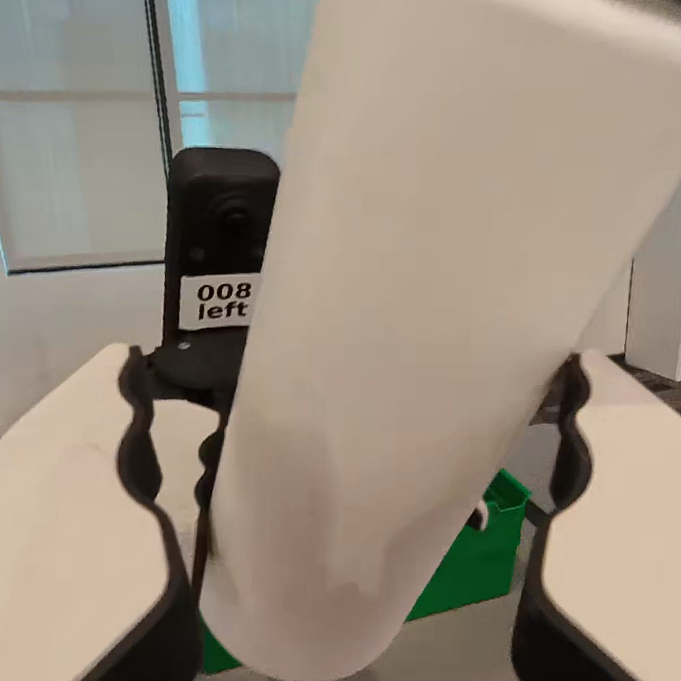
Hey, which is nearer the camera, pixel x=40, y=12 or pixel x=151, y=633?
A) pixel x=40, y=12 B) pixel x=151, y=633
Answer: B
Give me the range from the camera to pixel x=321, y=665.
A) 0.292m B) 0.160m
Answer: B
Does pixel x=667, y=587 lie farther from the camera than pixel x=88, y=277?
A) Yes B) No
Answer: B
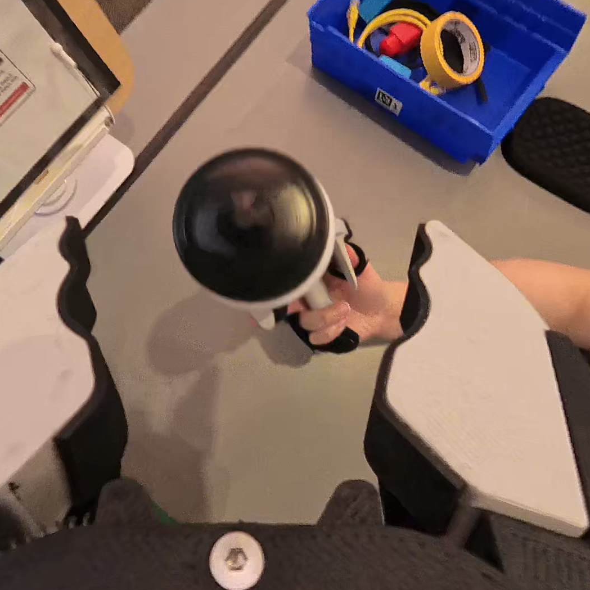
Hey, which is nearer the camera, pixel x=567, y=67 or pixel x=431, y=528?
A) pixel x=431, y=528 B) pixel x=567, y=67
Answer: A
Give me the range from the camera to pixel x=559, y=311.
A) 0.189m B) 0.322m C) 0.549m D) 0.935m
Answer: C
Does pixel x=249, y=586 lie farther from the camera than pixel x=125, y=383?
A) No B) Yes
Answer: A
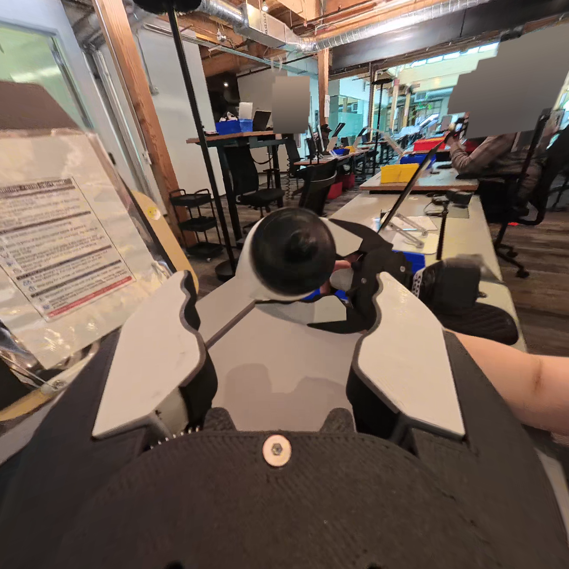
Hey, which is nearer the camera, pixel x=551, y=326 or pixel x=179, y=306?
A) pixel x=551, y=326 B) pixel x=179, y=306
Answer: B
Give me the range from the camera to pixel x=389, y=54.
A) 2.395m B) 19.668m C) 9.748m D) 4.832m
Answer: D
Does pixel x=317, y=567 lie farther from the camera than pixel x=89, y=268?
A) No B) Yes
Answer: A
